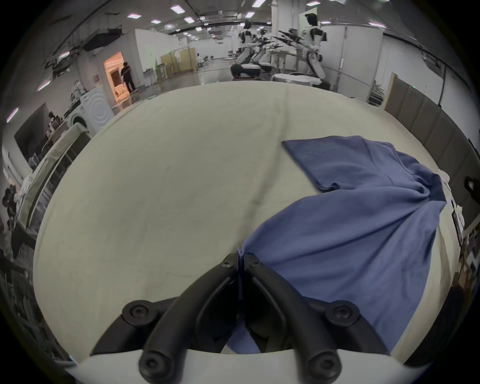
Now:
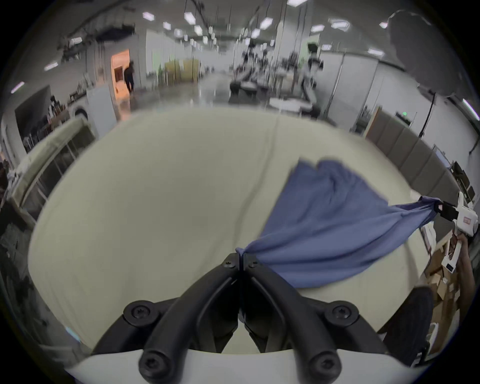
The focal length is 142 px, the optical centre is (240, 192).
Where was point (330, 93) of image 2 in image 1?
[337, 68]
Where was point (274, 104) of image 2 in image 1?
[280, 77]
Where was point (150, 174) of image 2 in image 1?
[122, 172]
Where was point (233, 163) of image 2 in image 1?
[232, 141]
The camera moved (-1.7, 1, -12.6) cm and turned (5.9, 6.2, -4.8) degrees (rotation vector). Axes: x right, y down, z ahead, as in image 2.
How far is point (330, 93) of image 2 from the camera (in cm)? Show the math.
In image 1: (337, 68)
Lens distortion: too large to triangulate
Estimated depth ≈ 232.7 cm
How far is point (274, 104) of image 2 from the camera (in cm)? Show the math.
In image 1: (280, 77)
Lens distortion: too large to triangulate
Estimated depth ≈ 110.2 cm
